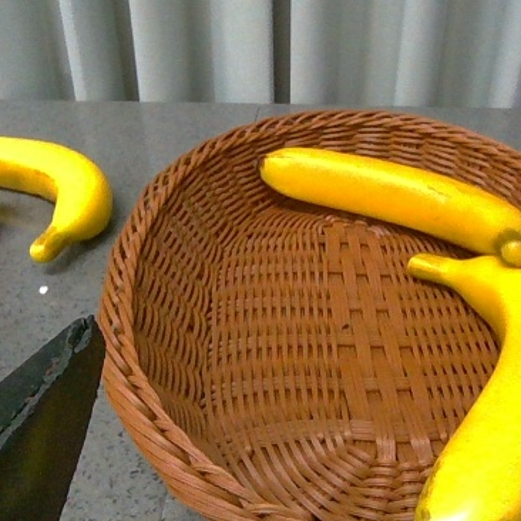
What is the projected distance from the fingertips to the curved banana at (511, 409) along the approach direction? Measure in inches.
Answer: 2.7 in
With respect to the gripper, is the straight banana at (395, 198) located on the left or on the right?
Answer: right
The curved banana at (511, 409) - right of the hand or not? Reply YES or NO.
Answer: YES
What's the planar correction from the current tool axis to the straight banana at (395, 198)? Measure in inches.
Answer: right by 2.9 in; down by 4.5 in
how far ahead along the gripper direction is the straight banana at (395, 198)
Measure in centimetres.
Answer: 24.3 cm
